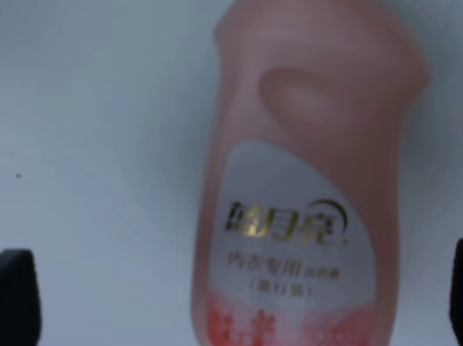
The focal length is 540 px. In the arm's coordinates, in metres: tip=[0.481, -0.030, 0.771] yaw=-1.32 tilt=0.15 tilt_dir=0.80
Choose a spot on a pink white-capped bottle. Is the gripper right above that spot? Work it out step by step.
Pink white-capped bottle: at (306, 159)
Going straight down, the gripper lands at: (249, 238)
Error right in the image ≈ 0.014 m
Error up in the image ≈ 0.021 m
Image right, in the arm's axes = (cos(yaw), sin(yaw)) = (cos(-1.32), sin(-1.32)) = (0.248, -0.969)
Image up, in the arm's axes = (-sin(yaw), cos(yaw)) = (0.969, 0.248)
Move = error right × image right + error up × image up = 0.014 × (0.248, -0.969) + 0.021 × (0.969, 0.248) = (0.024, -0.008) m
Target = tip + move = (0.481, -0.030) + (0.024, -0.008) = (0.505, -0.038) m
Distance to move = √(0.024² + (-0.008)²) = 0.025 m
Lined up (within 0.02 m)? 0.025 ≥ 0.02, so no
